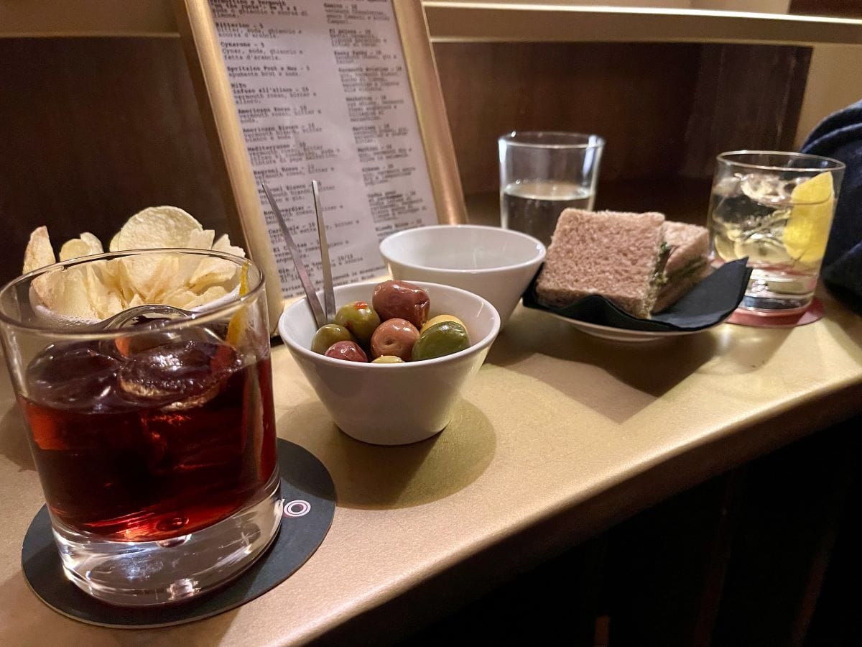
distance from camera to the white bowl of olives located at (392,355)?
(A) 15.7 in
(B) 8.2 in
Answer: (A)
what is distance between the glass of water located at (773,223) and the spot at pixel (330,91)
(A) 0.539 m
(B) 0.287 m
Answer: (B)
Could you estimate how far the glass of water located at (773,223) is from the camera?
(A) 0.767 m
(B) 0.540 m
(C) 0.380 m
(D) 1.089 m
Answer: (B)
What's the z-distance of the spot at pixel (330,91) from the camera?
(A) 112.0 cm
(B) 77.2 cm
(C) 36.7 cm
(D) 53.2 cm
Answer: (D)
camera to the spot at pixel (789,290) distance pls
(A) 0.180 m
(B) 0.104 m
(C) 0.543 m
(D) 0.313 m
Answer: (C)
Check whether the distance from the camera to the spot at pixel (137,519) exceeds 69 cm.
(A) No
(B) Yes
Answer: (A)
